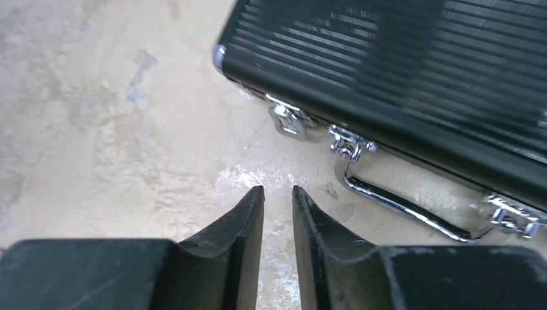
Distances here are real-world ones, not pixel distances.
Point (370, 212) and point (365, 40) are 0.12 m apart.
The picture puts point (142, 204) at a depth of 0.27 m.
The estimated depth of point (302, 30) from the camera is 0.16 m.
Point (521, 135) appears at a camera distance of 0.12 m.
Out of point (365, 40) and point (90, 31), closest to the camera is point (365, 40).
From the lens, point (251, 289) is about 0.10 m away.
The actual distance between point (90, 31) and point (302, 30) is close to 0.29 m.
In this image, the depth of point (370, 212) is roughly 0.20 m.
